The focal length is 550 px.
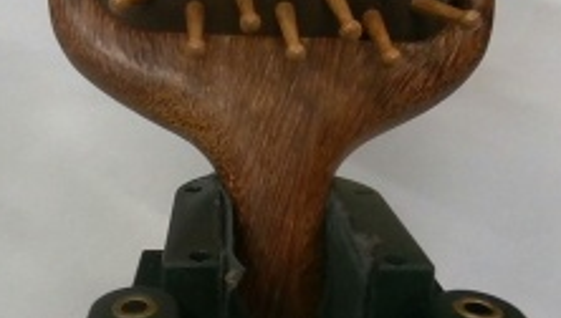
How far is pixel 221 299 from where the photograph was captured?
6.7 centimetres

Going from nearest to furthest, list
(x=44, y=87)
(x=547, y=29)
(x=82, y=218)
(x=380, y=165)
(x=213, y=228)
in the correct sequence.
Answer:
(x=213, y=228)
(x=82, y=218)
(x=380, y=165)
(x=44, y=87)
(x=547, y=29)

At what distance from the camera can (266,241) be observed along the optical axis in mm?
80

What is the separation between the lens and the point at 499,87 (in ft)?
0.920

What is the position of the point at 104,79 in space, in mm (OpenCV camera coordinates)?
(-25, -11, 77)

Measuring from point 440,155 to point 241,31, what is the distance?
0.609 ft

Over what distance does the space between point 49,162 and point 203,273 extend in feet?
0.627

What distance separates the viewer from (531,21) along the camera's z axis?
0.321 m

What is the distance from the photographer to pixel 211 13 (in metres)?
0.078

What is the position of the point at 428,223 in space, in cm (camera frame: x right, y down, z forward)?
(5.7, 2.6, 22.1)

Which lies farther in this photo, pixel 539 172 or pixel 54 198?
pixel 539 172

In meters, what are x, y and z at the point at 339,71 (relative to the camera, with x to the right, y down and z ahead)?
(0.008, -0.012, 0.080)

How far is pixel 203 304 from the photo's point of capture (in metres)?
0.067

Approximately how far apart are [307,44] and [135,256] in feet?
0.481

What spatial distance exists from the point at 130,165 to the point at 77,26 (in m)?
0.164

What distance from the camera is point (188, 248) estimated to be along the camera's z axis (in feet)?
0.227

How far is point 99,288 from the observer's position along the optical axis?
192mm

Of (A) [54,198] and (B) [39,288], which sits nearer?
(B) [39,288]

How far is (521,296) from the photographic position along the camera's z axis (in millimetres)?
201

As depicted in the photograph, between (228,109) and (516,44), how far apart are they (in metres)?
0.268

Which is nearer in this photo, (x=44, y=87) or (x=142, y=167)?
(x=142, y=167)

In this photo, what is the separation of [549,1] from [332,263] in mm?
310

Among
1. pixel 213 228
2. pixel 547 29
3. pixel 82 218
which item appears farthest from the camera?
pixel 547 29
